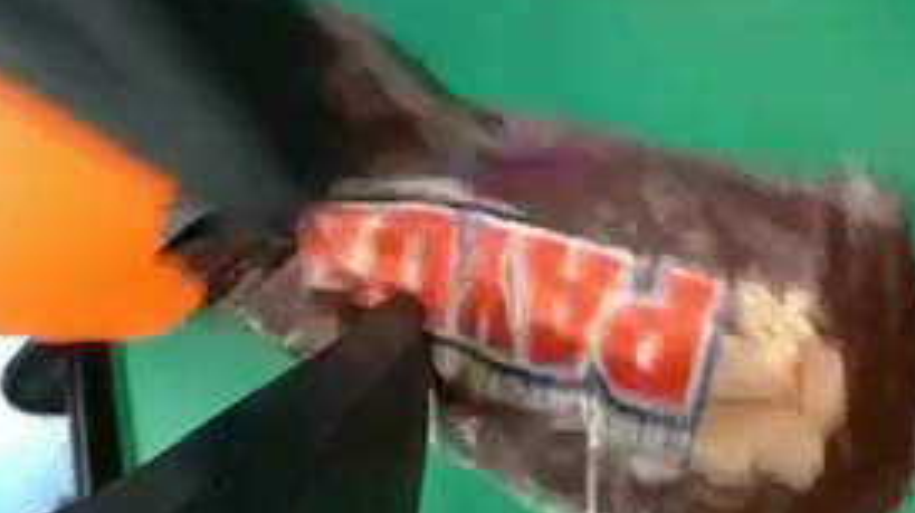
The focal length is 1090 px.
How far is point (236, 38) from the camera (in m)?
0.102
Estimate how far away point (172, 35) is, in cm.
9.7
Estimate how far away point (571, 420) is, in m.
0.099
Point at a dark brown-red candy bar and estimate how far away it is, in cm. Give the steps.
Position in the image: (672, 296)
Endpoints: (529, 502), (662, 151)
Span in pixels = √((662 − 529)² + (502 − 151)²) = 375 px
Real span ≈ 3.6 cm
Distance = focal length × real span / span in pixels = 1090 × 3.6 / 375 = 10.5 cm
